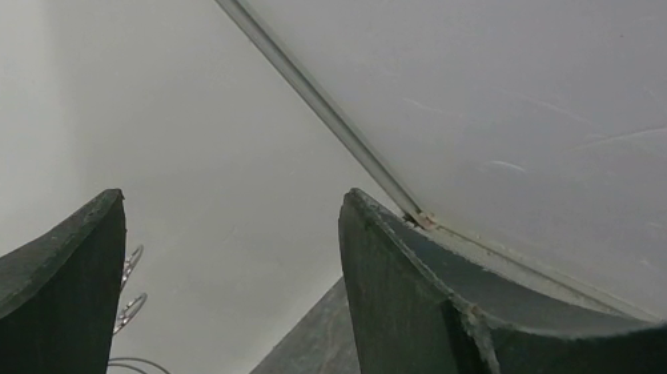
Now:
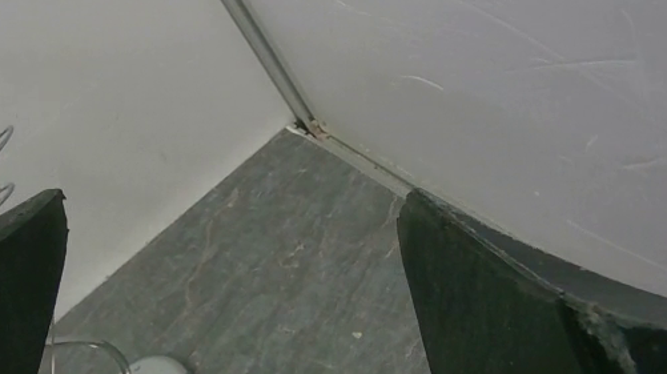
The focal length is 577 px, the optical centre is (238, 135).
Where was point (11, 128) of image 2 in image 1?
[142, 247]
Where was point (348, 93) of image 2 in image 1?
[444, 183]
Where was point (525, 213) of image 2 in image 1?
[641, 285]
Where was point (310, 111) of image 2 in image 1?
[416, 203]
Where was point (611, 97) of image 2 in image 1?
out of view
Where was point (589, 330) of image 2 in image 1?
on the gripper
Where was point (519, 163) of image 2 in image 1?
[616, 233]
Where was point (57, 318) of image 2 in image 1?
out of view
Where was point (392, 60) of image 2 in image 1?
[473, 149]
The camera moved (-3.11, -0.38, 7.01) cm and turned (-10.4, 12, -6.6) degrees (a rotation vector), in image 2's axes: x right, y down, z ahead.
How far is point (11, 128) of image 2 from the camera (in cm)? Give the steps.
In image 1: (142, 247)
Lens distortion: small
Without the rotation = (142, 247) rotated by (10.4, -12, 6.6) degrees = (7, 125)
Disparity in x = 7 - 11 = -4 px, too small to triangulate
Depth: about 76.5 cm
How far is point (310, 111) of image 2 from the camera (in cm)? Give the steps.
In image 1: (416, 203)
Lens distortion: small
Without the rotation = (416, 203) rotated by (10.4, -12, 6.6) degrees = (287, 109)
Disparity in x = 287 - 310 = -23 px
Pixels from centre = 287 - 238 = 49 px
Depth = (focal length * move right - pixels from centre * move ahead) / disparity = (577 * (-3.11) - 49 * 7.01) / (-23) = (-1794.47 - 343.49) / (-23) = -2137.96 / (-23) = 93.0 cm
